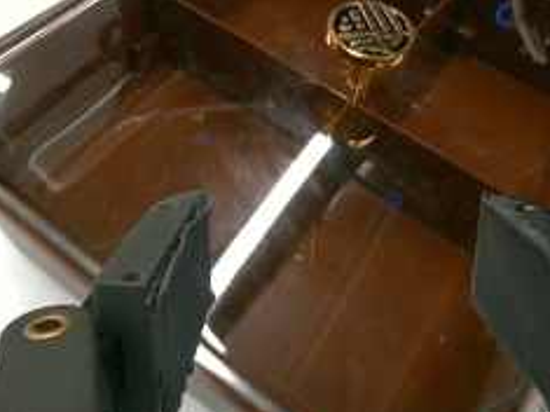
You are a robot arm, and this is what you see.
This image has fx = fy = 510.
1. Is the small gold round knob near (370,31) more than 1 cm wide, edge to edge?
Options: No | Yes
Yes
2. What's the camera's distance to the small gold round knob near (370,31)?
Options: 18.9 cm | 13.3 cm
18.9 cm
